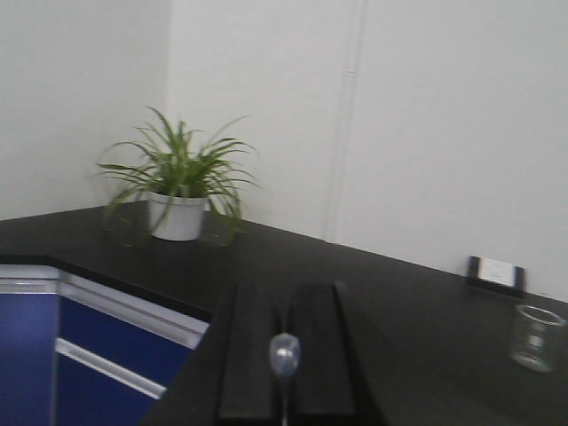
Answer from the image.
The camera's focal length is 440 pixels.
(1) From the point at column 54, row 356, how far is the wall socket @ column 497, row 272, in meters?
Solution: 1.19
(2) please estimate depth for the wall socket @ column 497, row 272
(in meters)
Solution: 1.26
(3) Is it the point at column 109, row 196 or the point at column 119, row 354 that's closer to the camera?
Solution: point at column 119, row 354
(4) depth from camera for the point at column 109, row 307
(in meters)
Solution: 0.95
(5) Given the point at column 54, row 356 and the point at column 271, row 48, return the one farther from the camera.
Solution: point at column 271, row 48
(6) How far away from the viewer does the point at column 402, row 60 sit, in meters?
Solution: 1.36
